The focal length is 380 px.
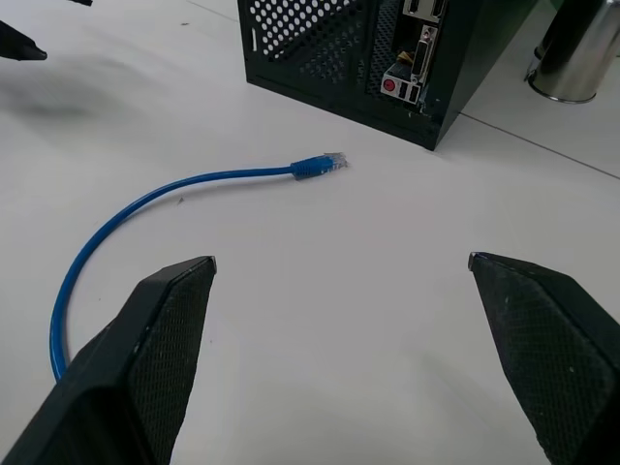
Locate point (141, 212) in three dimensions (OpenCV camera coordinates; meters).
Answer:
(-0.106, -0.013, 0.246)

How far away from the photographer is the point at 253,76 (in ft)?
1.18

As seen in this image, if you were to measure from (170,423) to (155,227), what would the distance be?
0.19 meters

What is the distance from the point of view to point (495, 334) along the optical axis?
0.09 meters

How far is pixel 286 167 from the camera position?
0.889 ft

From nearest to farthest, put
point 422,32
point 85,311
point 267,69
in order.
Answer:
point 85,311 → point 422,32 → point 267,69

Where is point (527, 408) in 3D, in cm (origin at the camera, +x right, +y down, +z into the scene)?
(4.5, 3.6, 7.6)

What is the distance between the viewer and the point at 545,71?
356mm

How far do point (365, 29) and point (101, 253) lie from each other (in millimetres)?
234

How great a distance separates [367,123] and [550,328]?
0.914ft

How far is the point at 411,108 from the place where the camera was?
0.29 m

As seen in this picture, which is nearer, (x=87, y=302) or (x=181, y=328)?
(x=181, y=328)

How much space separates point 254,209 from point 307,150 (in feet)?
0.26

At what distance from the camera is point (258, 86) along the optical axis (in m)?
0.37

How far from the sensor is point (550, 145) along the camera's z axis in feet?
1.02

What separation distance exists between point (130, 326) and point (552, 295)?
0.08 m

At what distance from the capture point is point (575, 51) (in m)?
0.33

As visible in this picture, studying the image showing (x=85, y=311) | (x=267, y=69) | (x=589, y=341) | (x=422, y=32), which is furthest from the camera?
(x=267, y=69)

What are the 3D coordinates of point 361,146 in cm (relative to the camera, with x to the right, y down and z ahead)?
(4.5, -6.9, 30.9)

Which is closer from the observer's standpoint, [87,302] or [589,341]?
[589,341]

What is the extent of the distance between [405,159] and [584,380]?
254 mm

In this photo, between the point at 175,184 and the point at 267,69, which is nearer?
the point at 175,184

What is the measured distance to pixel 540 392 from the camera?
0.07 m
